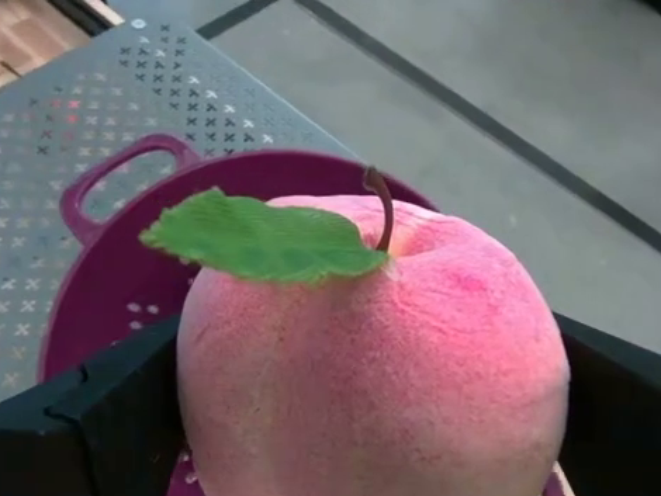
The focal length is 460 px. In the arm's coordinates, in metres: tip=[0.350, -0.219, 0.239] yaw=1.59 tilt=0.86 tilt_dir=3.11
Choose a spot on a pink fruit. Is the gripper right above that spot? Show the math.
Pink fruit: pixel (373, 384)
Going straight down, the gripper lands at: (370, 329)
Offset right in the image ≈ -0.005 m
Offset up in the image ≈ -0.021 m
Image right, in the arm's axes = (cos(yaw), sin(yaw)) = (cos(1.59), sin(1.59)) = (-0.019, 1.000)
Image up, in the arm's axes = (-sin(yaw), cos(yaw)) = (-1.000, -0.019)
Move = offset right · image right + offset up · image up = -0.005 · (-0.019, 1.000) + (-0.021) · (-1.000, -0.019) = (0.021, -0.005) m
Goal = tip + move = (0.350, -0.219) + (0.021, -0.005) = (0.371, -0.224) m
Distance to move = √(0.021² + (-0.005)²) = 0.022 m
Lined up (within 0.02 m)? 0.022 ≥ 0.02, so no
